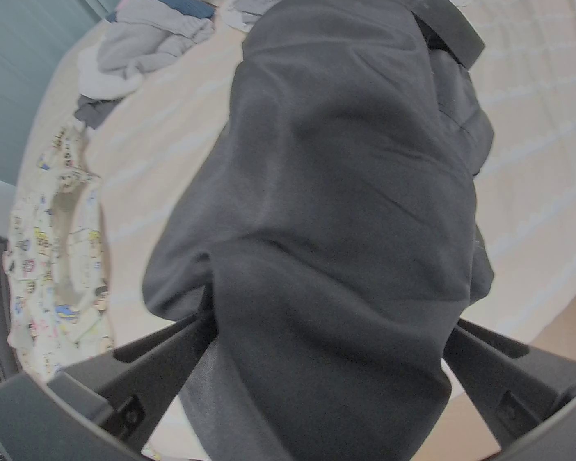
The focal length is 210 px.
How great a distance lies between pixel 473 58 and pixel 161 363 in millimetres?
325

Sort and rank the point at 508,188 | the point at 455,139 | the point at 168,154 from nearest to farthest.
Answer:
the point at 455,139 → the point at 508,188 → the point at 168,154

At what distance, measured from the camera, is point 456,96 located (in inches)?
4.89

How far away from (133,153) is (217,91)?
0.465 ft

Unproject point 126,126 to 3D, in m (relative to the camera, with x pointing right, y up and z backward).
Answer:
(-0.253, 0.150, -0.261)

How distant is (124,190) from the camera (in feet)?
0.79

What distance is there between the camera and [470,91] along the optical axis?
12.7 centimetres

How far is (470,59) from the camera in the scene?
126 millimetres

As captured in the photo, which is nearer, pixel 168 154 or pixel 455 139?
pixel 455 139

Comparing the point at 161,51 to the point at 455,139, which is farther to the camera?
the point at 161,51

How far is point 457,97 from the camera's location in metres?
0.12

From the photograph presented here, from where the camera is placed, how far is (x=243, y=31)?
246 millimetres

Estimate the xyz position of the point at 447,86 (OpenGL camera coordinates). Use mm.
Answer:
(137, 124, -128)

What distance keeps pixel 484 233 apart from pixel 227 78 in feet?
1.13

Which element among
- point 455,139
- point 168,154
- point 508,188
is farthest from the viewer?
point 168,154

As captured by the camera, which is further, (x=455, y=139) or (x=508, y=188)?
(x=508, y=188)

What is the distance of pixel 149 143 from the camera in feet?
0.80

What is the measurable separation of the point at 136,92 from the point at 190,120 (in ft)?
0.55

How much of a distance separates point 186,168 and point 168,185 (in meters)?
0.03

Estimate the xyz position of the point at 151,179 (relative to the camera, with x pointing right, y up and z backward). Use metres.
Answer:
(-0.168, 0.058, -0.232)

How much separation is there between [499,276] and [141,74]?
21.50 inches

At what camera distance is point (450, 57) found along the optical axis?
5.19 inches

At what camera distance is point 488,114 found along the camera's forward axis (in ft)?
0.51
